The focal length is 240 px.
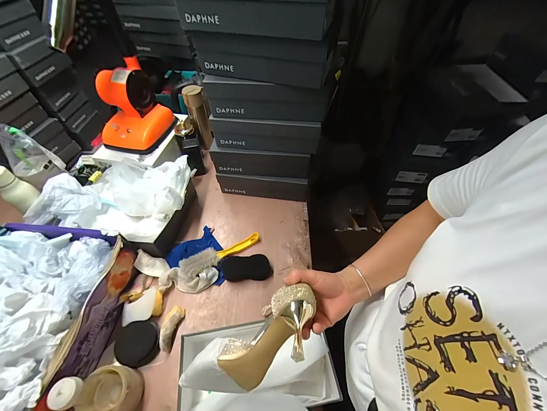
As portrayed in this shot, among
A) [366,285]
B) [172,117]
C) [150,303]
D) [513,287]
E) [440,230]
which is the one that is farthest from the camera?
[172,117]

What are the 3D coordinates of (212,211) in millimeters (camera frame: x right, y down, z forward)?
(-201, 21, 781)

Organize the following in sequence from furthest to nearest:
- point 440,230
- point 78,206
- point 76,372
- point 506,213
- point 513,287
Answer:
point 78,206, point 76,372, point 440,230, point 506,213, point 513,287

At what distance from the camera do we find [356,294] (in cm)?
38.4

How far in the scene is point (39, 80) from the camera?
28.79 inches

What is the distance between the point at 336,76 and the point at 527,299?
86.8cm

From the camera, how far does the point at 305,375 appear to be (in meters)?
0.479

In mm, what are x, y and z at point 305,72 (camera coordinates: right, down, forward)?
(70, -289, 516)

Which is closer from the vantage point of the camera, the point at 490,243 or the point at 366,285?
the point at 490,243

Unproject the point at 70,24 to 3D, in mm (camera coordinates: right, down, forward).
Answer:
(-449, -400, 527)

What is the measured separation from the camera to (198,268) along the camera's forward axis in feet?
2.054

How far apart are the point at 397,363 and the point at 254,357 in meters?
0.182

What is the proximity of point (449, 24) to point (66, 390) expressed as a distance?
1.460m

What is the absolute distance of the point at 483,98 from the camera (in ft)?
3.173

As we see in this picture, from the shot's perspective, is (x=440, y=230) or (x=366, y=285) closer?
(x=440, y=230)

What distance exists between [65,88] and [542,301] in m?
1.220

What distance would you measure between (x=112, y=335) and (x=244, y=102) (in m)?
0.645

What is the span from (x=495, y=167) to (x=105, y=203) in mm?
896

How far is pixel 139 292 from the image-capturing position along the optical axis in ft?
1.930

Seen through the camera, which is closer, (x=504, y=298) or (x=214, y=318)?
(x=504, y=298)

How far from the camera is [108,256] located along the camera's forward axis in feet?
1.819

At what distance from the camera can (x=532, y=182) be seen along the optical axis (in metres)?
0.194

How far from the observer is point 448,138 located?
716 millimetres
